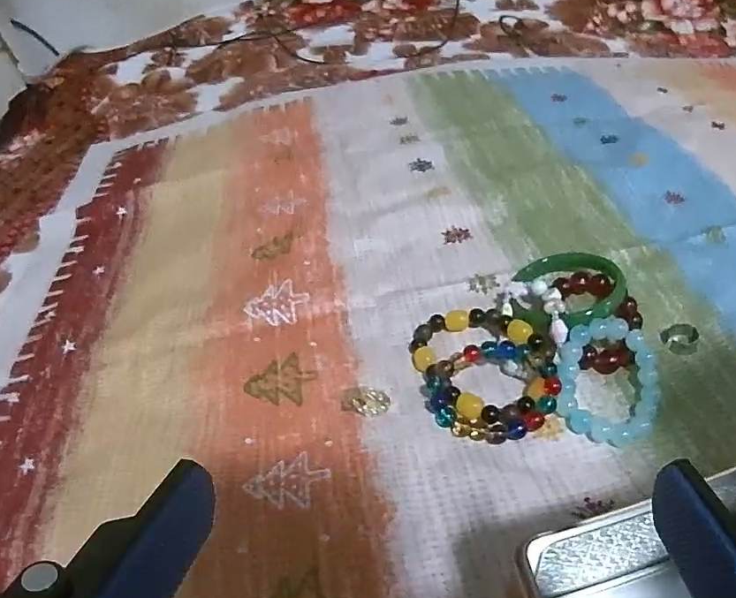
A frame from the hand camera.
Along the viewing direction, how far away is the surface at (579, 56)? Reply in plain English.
From where the picture was taken, the surface at (579, 56) is about 698 millimeters away.

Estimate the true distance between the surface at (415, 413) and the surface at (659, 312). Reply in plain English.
The distance of the surface at (415, 413) from the surface at (659, 312) is about 167 millimeters.

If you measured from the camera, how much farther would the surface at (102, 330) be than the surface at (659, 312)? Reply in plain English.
The surface at (102, 330) is more remote from the camera than the surface at (659, 312) by 67 millimeters.

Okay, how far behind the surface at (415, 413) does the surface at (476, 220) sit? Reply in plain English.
The depth gap between the surface at (415, 413) and the farther surface at (476, 220) is 131 millimeters.

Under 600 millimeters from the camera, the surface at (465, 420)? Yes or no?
Yes

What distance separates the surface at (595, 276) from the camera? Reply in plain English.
The z-distance from the camera to the surface at (595, 276) is 327 millimeters.

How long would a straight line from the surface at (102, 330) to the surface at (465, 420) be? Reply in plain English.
The surface at (102, 330) and the surface at (465, 420) sit about 270 millimeters from each other.

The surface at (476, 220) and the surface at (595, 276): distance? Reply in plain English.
Between the surface at (476, 220) and the surface at (595, 276), the distance is 109 millimeters.

